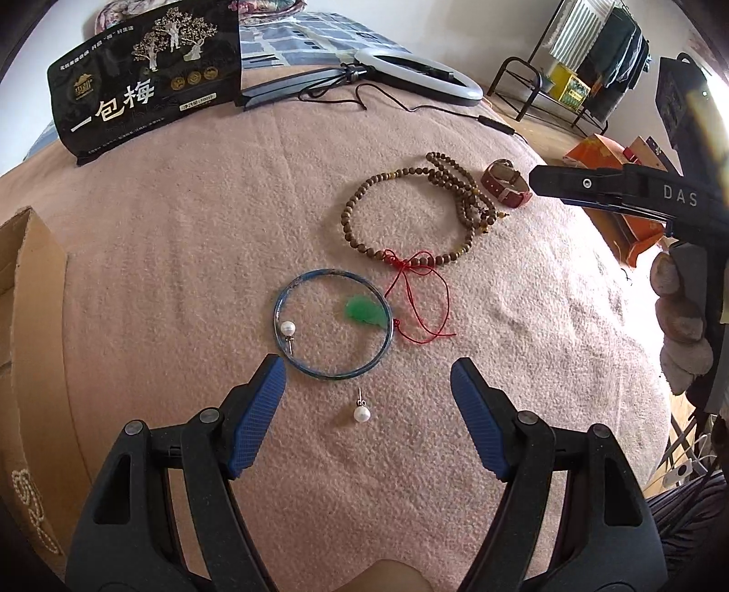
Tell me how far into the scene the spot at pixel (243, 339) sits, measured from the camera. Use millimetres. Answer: I'd estimate 148 mm.
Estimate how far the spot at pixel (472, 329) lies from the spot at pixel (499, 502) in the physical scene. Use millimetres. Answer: About 126 mm.
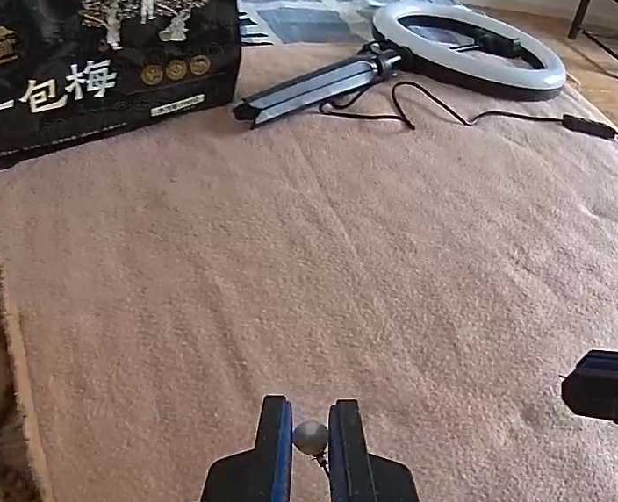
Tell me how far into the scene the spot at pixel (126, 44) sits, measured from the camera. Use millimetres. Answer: I'd estimate 374 mm.
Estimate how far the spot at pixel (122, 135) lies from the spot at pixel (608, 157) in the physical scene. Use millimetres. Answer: About 480 mm.
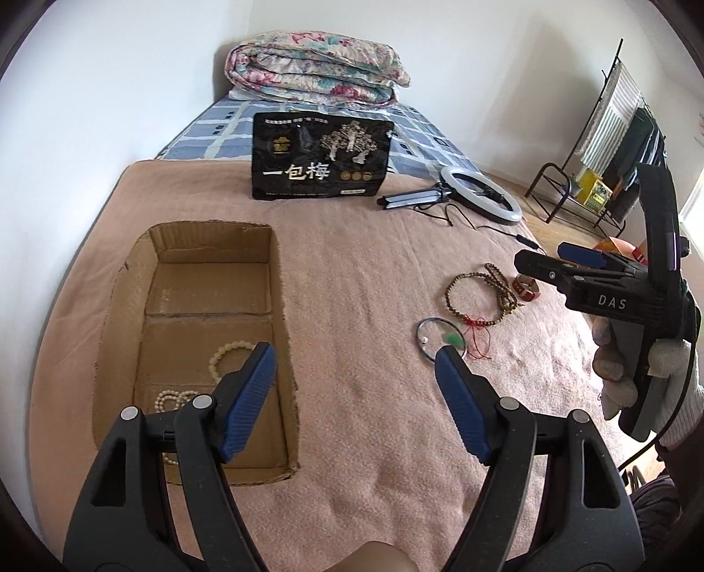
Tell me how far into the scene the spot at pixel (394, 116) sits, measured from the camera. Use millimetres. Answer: I'd estimate 1076 mm.
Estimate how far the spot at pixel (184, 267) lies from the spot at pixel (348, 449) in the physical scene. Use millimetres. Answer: About 281 mm.
